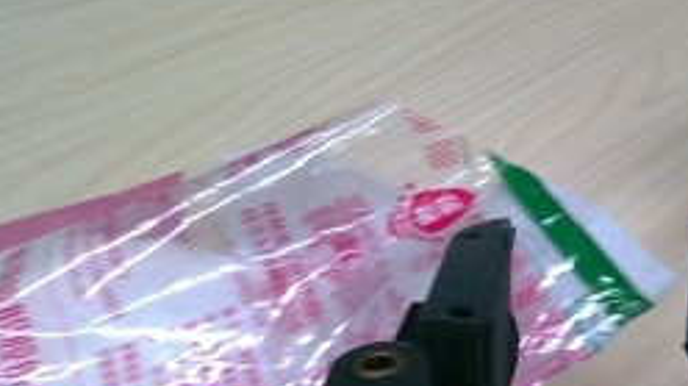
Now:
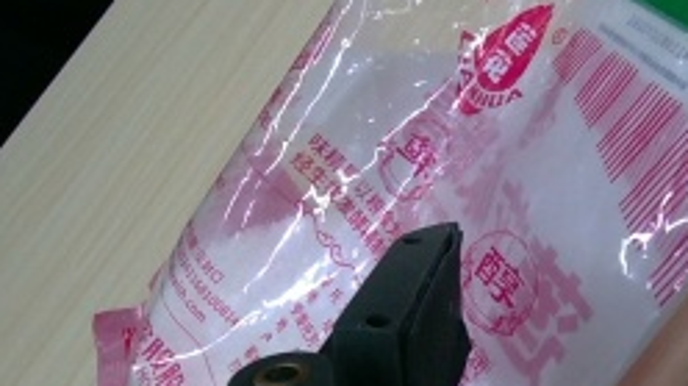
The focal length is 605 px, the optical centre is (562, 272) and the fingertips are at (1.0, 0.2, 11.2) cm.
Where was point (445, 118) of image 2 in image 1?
[377, 232]
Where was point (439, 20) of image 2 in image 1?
[396, 165]
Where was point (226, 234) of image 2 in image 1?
[143, 241]
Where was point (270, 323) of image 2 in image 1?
[156, 329]
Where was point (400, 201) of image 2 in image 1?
[319, 276]
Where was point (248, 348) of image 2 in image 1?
[124, 343]
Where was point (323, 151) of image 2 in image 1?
[270, 215]
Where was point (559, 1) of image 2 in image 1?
[480, 193]
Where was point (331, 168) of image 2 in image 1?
[270, 229]
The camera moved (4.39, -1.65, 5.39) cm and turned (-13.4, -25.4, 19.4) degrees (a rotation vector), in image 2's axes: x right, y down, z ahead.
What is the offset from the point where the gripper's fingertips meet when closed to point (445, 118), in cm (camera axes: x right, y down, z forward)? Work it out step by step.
Same point in image 1: (377, 232)
Lens distortion: small
Corrected for the turn = (377, 232) rotated by (13.4, 25.4, -19.4) degrees = (619, 109)
Parallax in x = 619 − 445 = 174 px
Pixels from centre = 619 − 562 = 57 px
Depth = (focal length × move right − pixels from centre × move ahead) ÷ parallax = (605 × 4.39 − 57 × 5.39) ÷ 174 = (2655.95 − 307.23) ÷ 174 = 2348.72 ÷ 174 = 13.5 cm
Right of the camera = (x − centre x) × depth ÷ focal length = (445 − 562) × 13.5 ÷ 605 = -2.6 cm
Down from the camera = (y − centre y) × depth ÷ focal length = (118 − 272) × 13.5 ÷ 605 = -3.4 cm
Offset = (right, down, depth) − fingertips = (-2.6, -3.4, 13.5) − (1.0, 0.2, 11.2) = (-3.6, -3.6, 2.3) cm
Between the fingers? no
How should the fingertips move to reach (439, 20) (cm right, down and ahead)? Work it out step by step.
Same point in image 1: (396, 165)
Lens distortion: small
Corrected for the turn = (396, 165) rotated by (13.4, 25.4, -19.4) degrees = (612, 36)
Parallax in x = 612 − 439 = 173 px
Pixels from centre = 612 − 562 = 50 px
Depth = (focal length × move right − pixels from centre × move ahead) ÷ parallax = (605 × 4.39 − 50 × 5.39) ÷ 173 = (2655.95 − 269.5) ÷ 173 = 2386.45 ÷ 173 = 13.8 cm
Right of the camera = (x − centre x) × depth ÷ focal length = (439 − 562) × 13.8 ÷ 605 = -2.8 cm
Down from the camera = (y − centre y) × depth ÷ focal length = (20 − 272) × 13.8 ÷ 605 = -5.7 cm
Offset = (right, down, depth) − fingertips = (-2.8, -5.7, 13.8) − (1.0, 0.2, 11.2) = (-3.8, -5.9, 2.6) cm
Between the fingers? no
